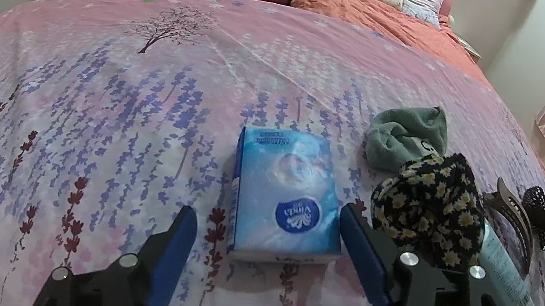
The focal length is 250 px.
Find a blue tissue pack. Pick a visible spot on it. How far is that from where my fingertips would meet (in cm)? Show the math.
Where the fingertips would meet: at (269, 213), depth ≈ 13.1 cm
Blue tissue pack: at (285, 201), depth ≈ 11.5 cm
Forward = object depth - fingertip depth = 11.5 - 13.1 = -1.6 cm
Right of the fingertips ≈ 0.8 cm
Down from the fingertips ≈ -1.0 cm
Distance = √(forward² + right² + down²) = √((-1.6)² + 0.8² + (-1.0)²) = 2.0 cm
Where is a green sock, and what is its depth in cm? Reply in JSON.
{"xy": [408, 137], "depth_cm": 17.8}
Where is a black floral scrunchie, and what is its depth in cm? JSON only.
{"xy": [428, 209], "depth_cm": 11.5}
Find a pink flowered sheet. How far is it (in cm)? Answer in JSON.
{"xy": [105, 110], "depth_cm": 15.9}
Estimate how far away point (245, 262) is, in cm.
11.6
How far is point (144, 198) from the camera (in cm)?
12.6
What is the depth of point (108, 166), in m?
0.132
